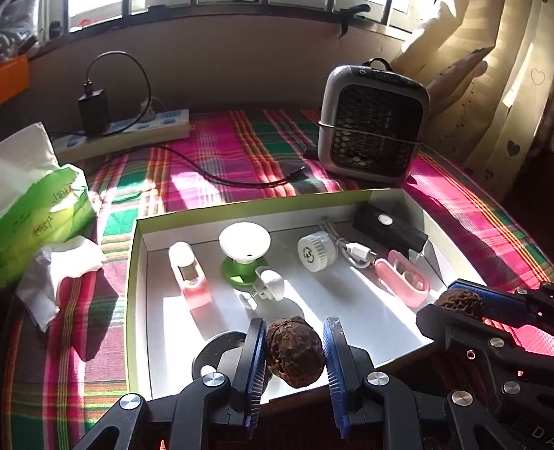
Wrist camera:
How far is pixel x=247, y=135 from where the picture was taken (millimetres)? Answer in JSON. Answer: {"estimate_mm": 410}
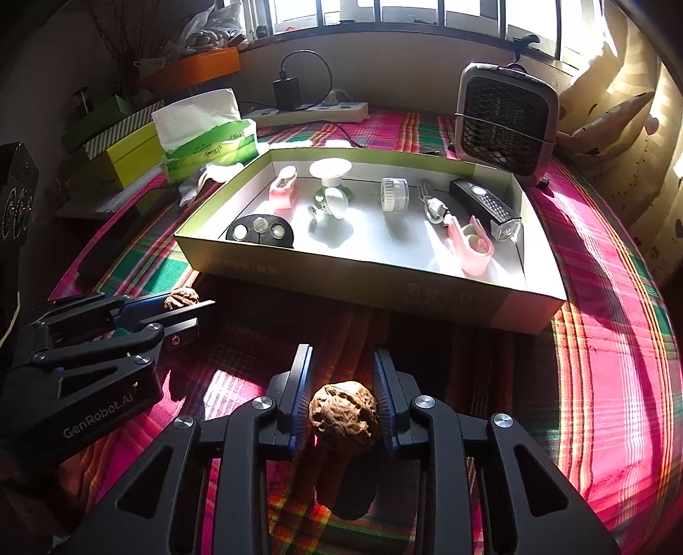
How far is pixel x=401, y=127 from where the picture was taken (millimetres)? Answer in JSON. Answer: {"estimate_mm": 373}
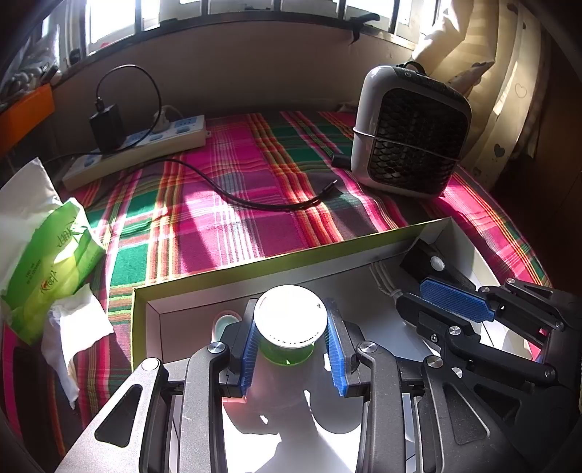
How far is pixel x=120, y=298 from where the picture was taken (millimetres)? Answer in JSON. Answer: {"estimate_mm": 132}
